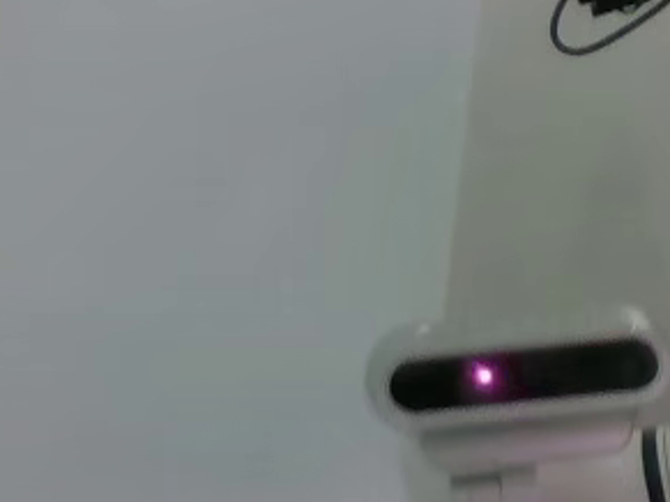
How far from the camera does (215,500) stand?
2.700 feet

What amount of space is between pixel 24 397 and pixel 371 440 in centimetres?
20.6

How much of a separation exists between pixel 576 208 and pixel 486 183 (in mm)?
113

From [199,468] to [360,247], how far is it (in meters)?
0.16

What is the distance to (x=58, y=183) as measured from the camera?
82.7 centimetres

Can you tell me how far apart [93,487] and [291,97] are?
257 mm

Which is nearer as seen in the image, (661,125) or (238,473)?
(238,473)

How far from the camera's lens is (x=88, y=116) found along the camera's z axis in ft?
2.72

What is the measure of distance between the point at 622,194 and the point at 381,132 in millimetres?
947

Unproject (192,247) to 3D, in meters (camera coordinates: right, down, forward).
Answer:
(-0.084, -0.002, 0.823)

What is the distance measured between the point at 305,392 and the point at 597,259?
952 mm

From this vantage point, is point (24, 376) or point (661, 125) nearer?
point (24, 376)

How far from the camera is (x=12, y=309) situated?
32.45 inches

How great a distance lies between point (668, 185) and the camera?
1711mm

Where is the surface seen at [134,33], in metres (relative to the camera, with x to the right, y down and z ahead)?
(-0.119, -0.129, 0.830)

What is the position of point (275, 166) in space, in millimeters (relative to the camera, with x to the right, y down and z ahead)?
(-35, -50, 824)

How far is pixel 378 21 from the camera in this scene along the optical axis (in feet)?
2.71

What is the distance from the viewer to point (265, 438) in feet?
2.70

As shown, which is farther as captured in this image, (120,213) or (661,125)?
(661,125)

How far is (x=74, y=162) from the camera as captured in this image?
0.83m

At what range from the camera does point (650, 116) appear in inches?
67.65
